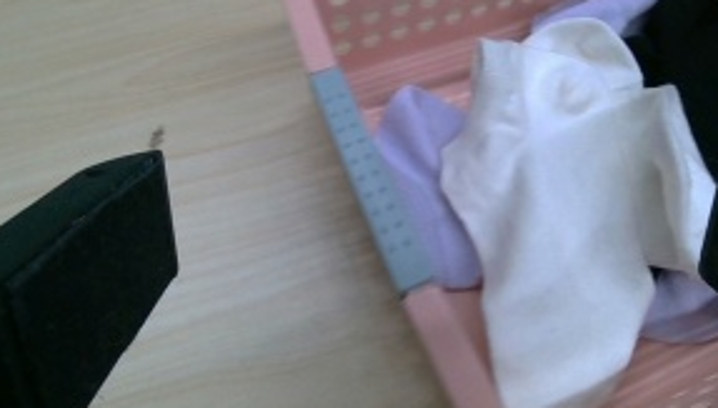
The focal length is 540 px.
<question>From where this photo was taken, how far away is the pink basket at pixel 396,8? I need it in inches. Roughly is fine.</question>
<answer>10</answer>
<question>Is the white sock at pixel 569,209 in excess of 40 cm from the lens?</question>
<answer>No.</answer>
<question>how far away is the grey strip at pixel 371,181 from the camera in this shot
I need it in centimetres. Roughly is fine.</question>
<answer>16</answer>
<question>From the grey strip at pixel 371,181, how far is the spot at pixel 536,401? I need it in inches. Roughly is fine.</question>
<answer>4</answer>
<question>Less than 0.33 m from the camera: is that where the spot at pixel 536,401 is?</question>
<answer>Yes.</answer>
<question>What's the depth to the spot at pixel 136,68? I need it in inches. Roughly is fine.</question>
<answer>11</answer>
